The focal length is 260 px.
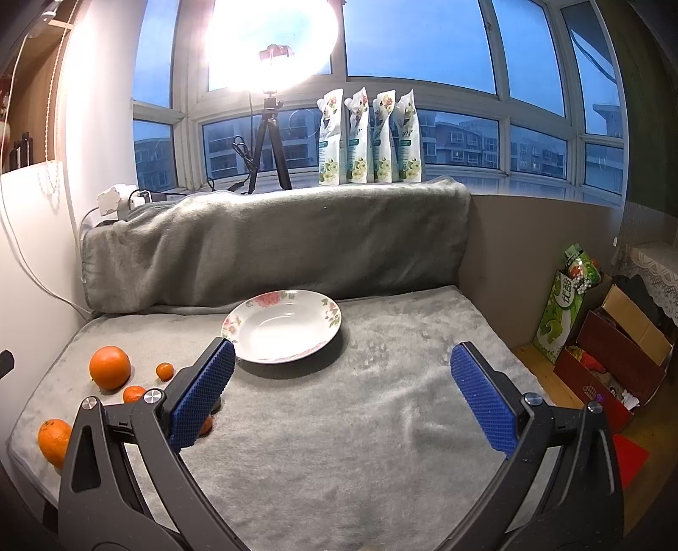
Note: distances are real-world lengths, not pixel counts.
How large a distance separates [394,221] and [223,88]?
3.480 feet

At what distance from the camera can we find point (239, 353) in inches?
12.18

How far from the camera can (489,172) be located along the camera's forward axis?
3.871 ft

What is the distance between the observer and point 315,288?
18.24 inches

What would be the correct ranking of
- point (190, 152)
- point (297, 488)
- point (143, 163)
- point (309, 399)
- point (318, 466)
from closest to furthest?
1. point (297, 488)
2. point (318, 466)
3. point (309, 399)
4. point (143, 163)
5. point (190, 152)

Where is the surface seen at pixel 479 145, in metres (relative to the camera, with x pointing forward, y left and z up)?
(1.145, -0.738, 0.656)

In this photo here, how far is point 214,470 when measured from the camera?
17.3cm

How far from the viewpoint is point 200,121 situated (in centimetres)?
93.5

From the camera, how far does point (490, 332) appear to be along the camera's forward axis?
0.337 metres

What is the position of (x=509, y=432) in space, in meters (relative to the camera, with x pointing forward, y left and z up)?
(0.056, -0.052, -0.051)

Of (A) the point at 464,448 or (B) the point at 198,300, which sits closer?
(A) the point at 464,448

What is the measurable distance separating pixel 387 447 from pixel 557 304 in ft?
2.039

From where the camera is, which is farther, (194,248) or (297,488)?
(194,248)

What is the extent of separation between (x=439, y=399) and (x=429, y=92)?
4.174 ft

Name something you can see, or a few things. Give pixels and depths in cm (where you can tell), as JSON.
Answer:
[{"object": "floral plate", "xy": [254, 326], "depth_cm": 38.8}, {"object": "grey plush blanket", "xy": [339, 424], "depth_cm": 23.4}, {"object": "cardboard boxes", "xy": [610, 360]}]

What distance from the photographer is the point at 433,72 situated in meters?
0.964

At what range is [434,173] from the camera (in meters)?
1.182

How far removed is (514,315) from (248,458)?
65.9 cm
